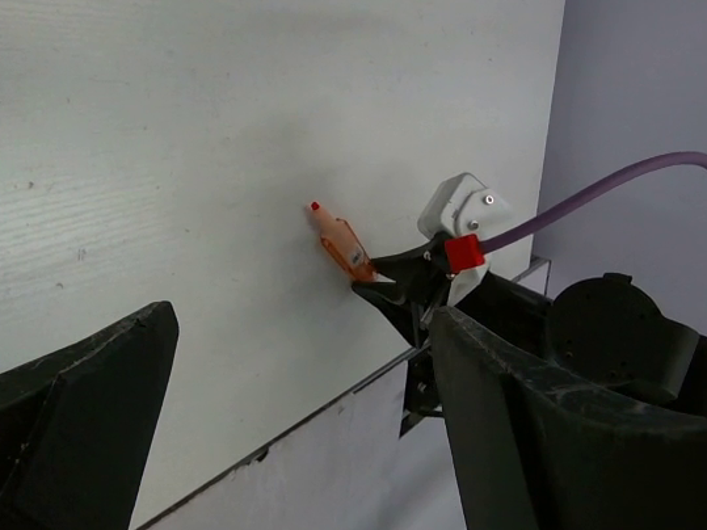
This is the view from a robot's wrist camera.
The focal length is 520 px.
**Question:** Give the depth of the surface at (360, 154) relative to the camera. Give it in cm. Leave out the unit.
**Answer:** 43.0

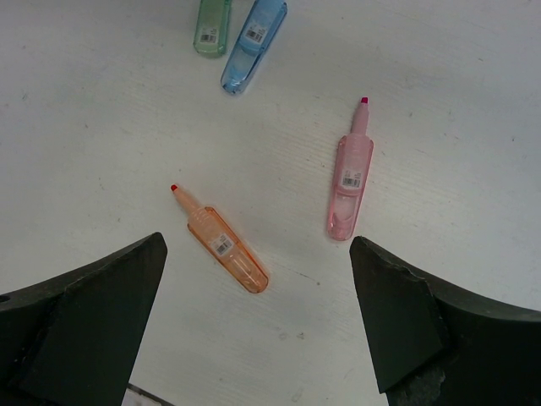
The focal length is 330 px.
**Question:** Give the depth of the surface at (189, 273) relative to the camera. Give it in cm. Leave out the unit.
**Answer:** 29.1

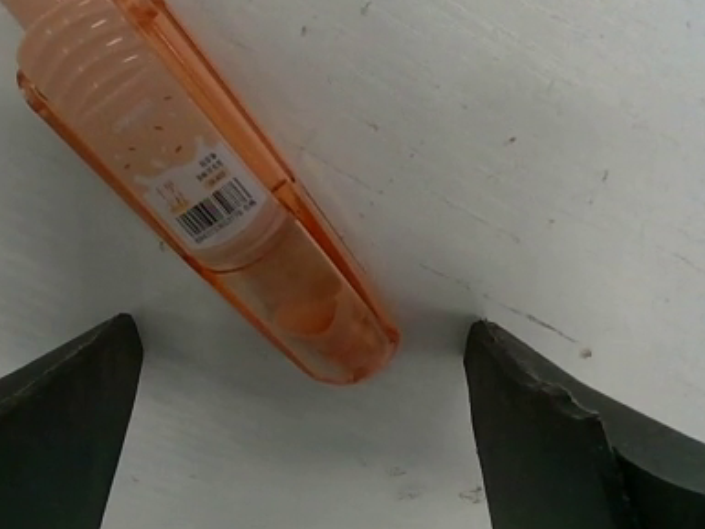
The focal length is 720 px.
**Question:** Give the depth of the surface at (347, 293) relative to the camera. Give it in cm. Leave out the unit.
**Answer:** 13.1

